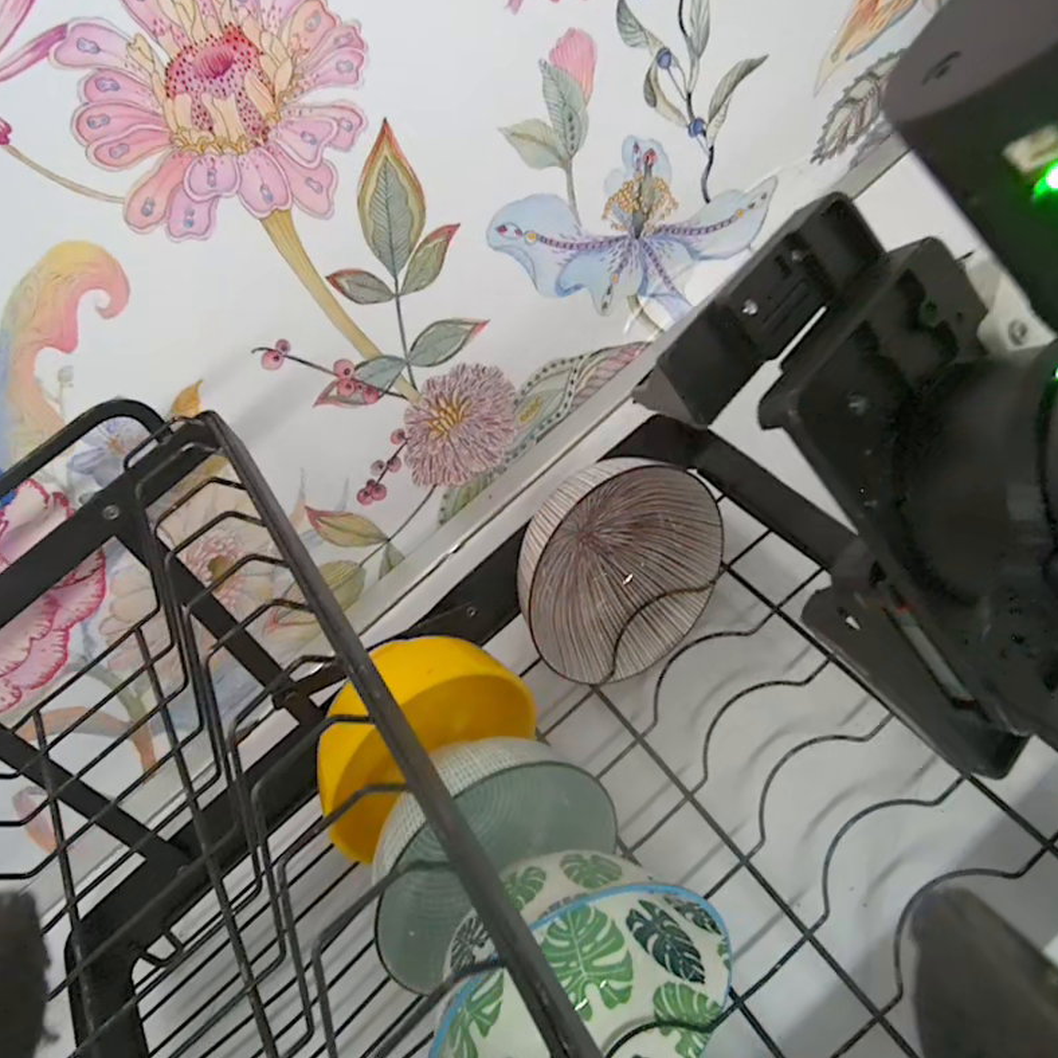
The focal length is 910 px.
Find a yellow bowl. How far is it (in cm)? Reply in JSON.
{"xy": [465, 689], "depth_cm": 41.1}
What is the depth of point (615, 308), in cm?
65.8
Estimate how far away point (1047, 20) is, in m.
0.111
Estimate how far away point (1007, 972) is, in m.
0.080
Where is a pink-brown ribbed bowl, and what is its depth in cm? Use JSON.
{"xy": [622, 572], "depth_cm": 49.4}
